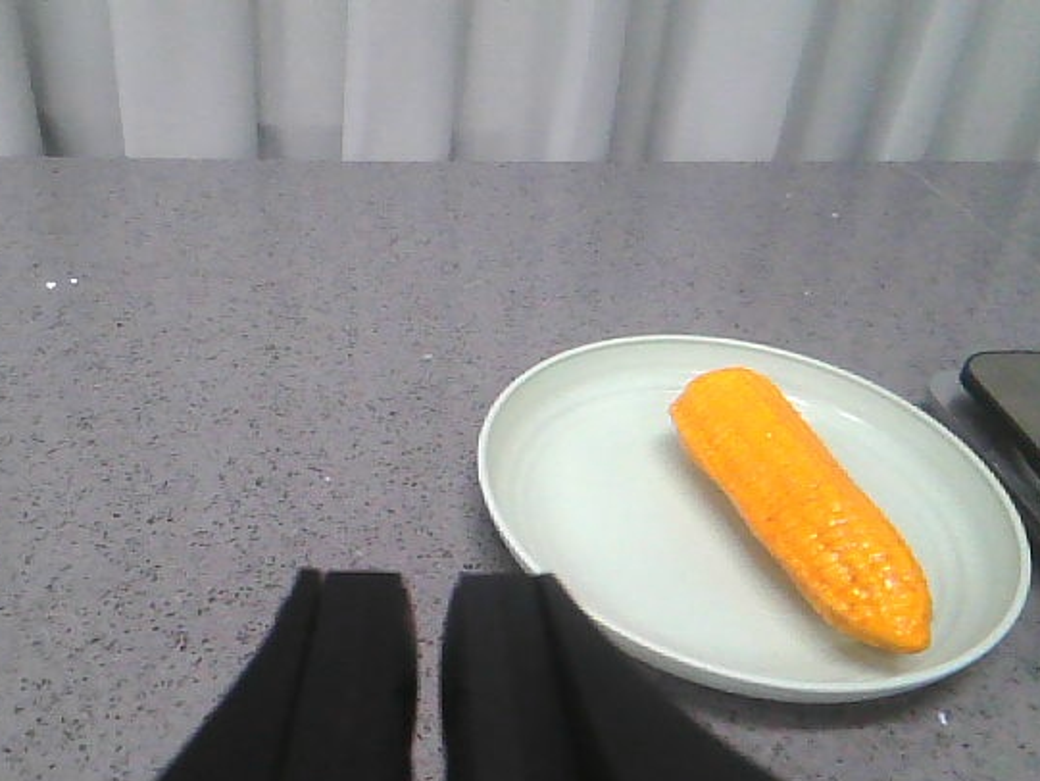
### Where should a highlight box go to cover the corn, left or right?
right

### Pushing the corn from its right side in the image, would it travel toward the edge or the middle of the photo?
the middle

